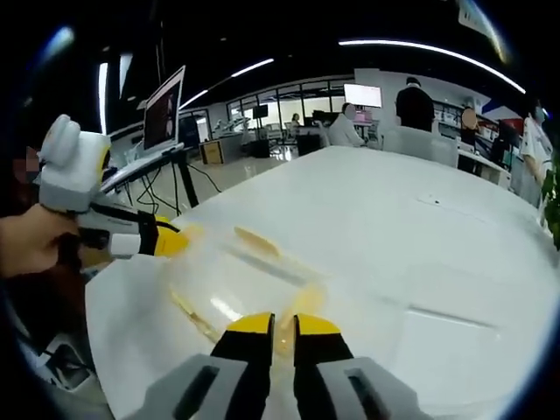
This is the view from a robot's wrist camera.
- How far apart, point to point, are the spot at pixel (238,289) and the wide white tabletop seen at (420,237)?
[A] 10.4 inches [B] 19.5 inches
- A
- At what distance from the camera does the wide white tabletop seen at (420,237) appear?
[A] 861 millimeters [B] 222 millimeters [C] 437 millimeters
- B
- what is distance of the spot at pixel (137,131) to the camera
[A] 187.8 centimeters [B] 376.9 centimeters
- B
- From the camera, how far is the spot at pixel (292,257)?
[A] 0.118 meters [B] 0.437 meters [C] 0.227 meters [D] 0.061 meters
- C
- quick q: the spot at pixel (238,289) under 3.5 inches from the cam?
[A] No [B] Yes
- A
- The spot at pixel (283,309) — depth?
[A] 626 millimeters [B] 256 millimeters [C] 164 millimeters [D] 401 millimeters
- C
